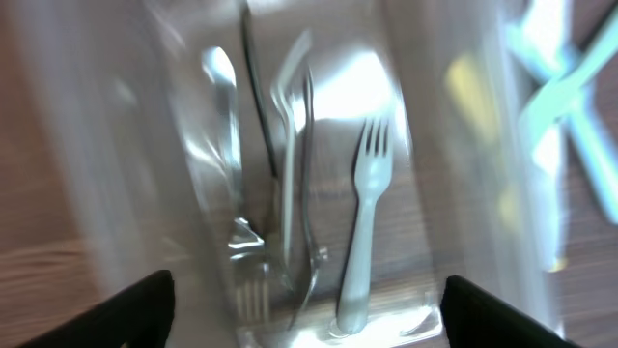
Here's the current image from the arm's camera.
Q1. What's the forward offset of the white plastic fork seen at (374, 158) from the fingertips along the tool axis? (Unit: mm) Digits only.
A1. 144

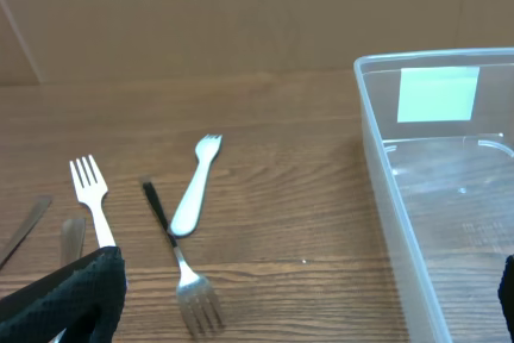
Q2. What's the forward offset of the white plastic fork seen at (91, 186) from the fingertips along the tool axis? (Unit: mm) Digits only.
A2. 251

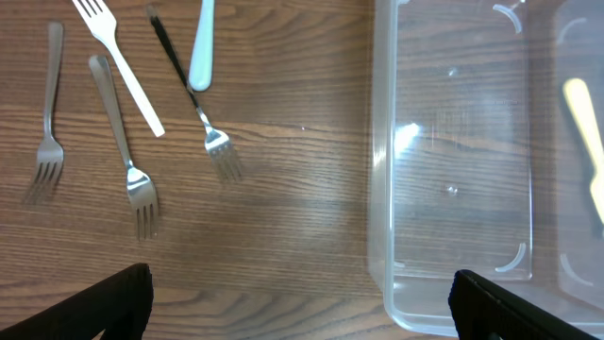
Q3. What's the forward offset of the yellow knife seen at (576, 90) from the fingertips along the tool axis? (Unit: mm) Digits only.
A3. 246

